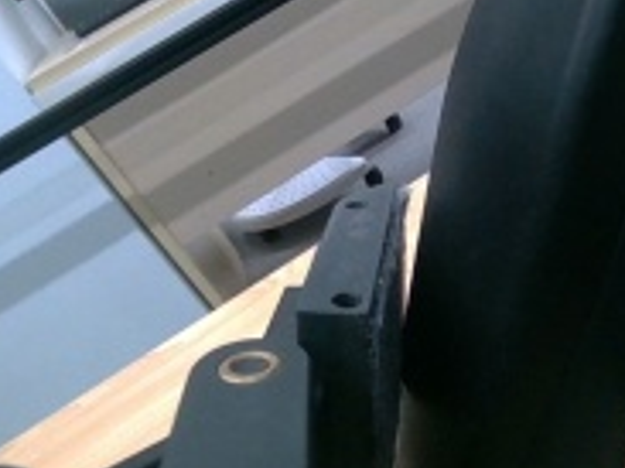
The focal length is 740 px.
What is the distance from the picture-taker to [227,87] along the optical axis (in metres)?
1.51

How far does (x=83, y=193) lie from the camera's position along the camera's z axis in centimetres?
146.0

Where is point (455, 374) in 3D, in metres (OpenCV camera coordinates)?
(0.016, 0.016, 0.083)

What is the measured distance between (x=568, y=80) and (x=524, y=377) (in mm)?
31

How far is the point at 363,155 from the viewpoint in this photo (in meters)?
2.25

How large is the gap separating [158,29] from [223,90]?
10.75 inches

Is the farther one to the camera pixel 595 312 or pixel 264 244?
pixel 264 244

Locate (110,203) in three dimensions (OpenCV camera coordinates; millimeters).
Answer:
(-368, -60, 1479)

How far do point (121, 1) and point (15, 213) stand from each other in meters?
0.67

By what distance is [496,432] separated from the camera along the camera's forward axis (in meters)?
0.08

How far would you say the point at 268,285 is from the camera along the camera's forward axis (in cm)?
57.3

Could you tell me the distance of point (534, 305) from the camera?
73 mm

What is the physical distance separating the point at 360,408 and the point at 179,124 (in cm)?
147.4

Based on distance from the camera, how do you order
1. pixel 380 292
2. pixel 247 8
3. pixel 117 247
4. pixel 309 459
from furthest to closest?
pixel 117 247 > pixel 247 8 > pixel 380 292 > pixel 309 459

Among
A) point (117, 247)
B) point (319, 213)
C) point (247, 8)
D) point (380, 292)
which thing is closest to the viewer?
point (380, 292)

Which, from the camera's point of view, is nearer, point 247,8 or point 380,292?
point 380,292

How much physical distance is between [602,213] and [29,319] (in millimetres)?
1567

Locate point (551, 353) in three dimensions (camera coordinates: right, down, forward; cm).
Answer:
(2.5, 1.2, 7.4)

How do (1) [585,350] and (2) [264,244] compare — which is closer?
(1) [585,350]

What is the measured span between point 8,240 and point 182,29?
1.864ft

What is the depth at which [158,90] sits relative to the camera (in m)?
1.48

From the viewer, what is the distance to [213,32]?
1.15 metres

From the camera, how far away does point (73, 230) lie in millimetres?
1481
